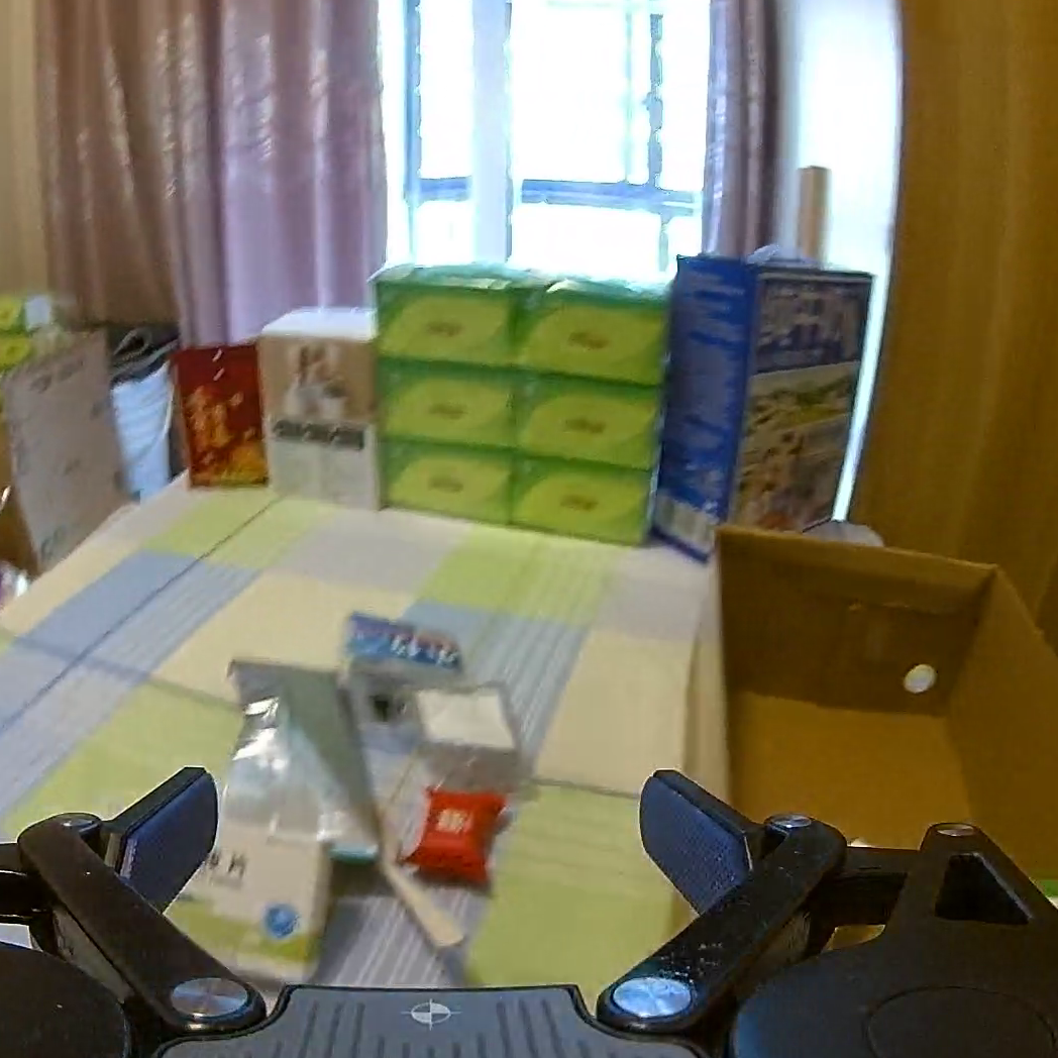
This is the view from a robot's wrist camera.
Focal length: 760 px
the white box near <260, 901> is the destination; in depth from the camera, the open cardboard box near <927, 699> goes closer
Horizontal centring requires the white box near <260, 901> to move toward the right.
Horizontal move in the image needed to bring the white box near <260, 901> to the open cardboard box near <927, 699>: right.
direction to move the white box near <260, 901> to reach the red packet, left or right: right
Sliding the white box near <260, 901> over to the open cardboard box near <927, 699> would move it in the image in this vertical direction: up.
